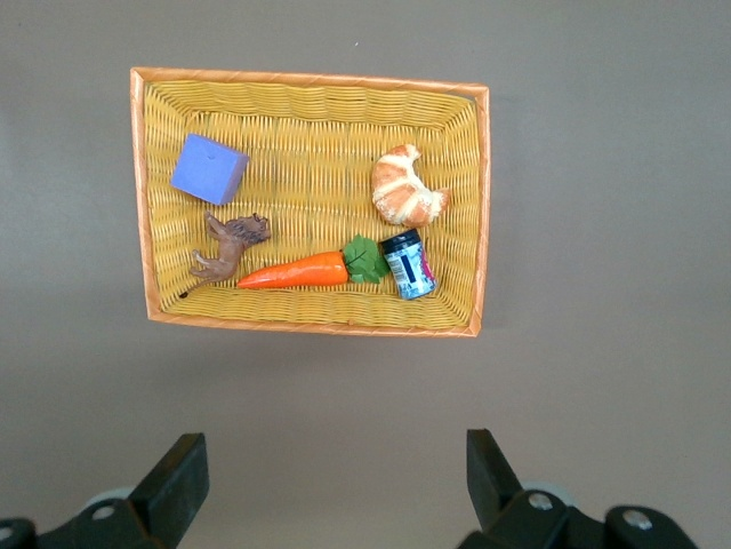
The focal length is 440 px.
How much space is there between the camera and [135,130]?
1.559 feet

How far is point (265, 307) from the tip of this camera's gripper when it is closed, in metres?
0.388

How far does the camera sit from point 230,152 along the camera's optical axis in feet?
1.596

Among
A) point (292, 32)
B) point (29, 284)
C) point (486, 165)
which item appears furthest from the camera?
point (29, 284)

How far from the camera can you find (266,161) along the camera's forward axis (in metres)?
0.547

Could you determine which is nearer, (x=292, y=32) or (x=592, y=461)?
(x=292, y=32)

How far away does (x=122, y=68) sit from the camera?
1.766 feet

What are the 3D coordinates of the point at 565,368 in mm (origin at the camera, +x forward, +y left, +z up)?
(591, -265, -124)

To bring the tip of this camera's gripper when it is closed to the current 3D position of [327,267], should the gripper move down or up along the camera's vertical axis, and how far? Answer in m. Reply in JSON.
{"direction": "up", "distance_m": 0.071}

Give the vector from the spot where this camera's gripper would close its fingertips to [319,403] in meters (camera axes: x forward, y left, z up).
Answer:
(0.431, 0.055, -0.111)

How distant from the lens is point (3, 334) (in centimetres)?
58.1

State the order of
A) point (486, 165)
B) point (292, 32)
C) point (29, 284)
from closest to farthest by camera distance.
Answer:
point (486, 165) < point (292, 32) < point (29, 284)

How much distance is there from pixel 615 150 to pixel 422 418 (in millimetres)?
426

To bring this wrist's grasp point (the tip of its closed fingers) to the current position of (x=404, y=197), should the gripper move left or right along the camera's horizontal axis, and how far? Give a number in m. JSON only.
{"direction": "right", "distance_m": 0.053}

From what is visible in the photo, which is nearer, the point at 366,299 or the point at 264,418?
the point at 366,299

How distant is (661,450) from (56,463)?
0.837 metres

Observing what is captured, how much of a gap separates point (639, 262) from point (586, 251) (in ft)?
0.236

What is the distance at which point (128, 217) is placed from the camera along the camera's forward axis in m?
0.562

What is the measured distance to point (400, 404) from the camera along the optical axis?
1.954ft

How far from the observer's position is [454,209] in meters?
0.545

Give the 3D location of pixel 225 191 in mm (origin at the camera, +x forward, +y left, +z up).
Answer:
(501, 162, 96)

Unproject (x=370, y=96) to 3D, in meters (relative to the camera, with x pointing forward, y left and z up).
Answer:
(0.493, -0.003, 0.201)

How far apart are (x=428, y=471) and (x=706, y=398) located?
0.392 meters

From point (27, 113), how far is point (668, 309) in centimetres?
85.8

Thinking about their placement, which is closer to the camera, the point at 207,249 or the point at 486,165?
the point at 486,165

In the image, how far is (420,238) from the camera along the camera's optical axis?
0.562m

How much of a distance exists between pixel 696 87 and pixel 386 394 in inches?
21.59
